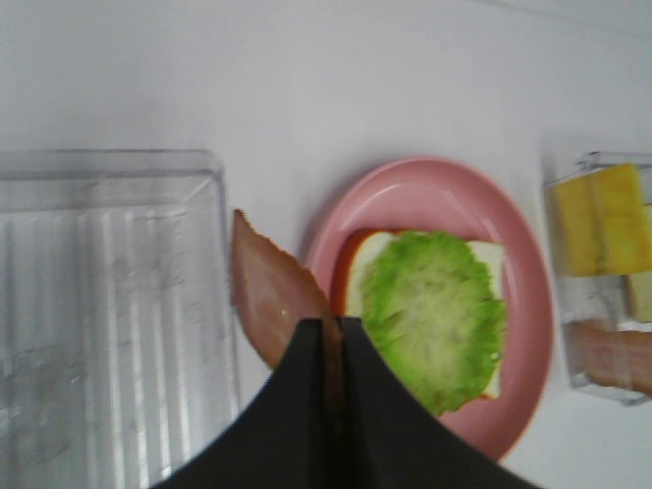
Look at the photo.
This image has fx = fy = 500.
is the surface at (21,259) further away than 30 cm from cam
No

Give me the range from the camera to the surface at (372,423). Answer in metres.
0.075

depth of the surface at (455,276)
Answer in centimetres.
34.4

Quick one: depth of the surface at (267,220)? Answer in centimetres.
31.5

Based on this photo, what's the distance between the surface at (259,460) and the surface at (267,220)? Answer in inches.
10.0

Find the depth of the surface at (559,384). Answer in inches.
16.6

